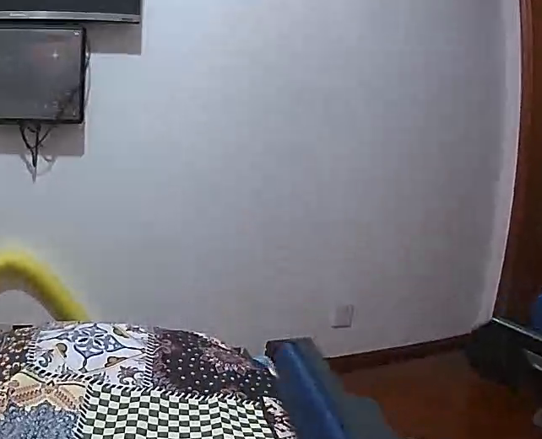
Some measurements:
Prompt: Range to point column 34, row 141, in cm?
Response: 143.9

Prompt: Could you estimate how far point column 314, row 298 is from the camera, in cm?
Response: 199.1

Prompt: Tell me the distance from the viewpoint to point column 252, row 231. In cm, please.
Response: 181.1

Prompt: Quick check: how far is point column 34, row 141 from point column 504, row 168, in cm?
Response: 202.4

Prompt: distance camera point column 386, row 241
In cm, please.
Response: 208.3

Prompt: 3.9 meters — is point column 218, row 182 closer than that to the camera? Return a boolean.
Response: True

